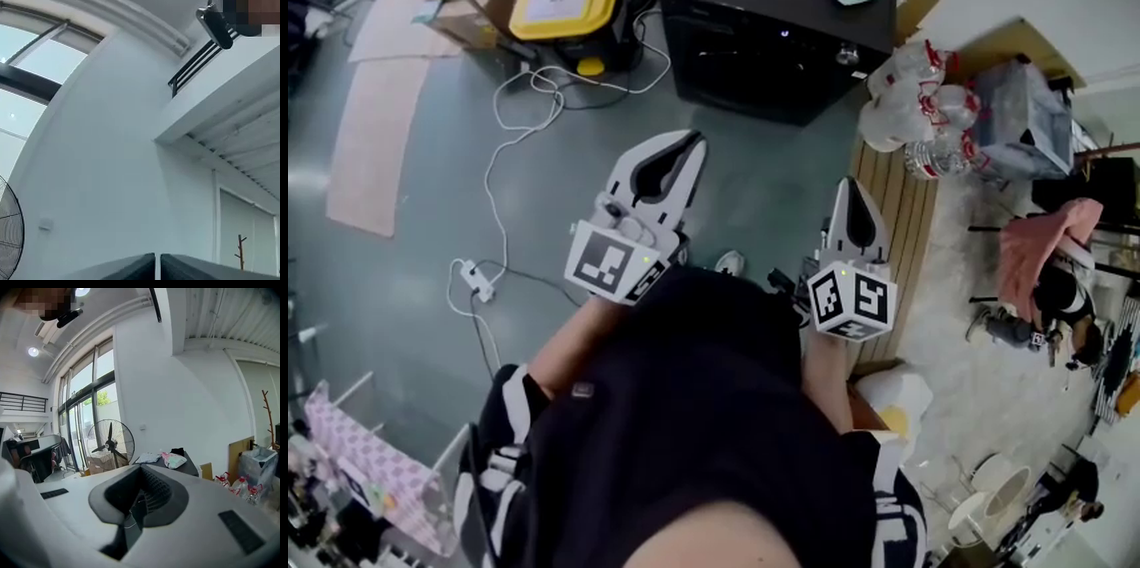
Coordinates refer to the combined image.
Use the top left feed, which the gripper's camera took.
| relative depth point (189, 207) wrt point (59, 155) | 0.45 m |
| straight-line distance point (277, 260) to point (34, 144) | 6.70 m |
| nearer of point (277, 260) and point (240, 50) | Point (240, 50) |
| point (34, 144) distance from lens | 1.39 m |
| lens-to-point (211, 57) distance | 2.29 m |
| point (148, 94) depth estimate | 2.55 m |
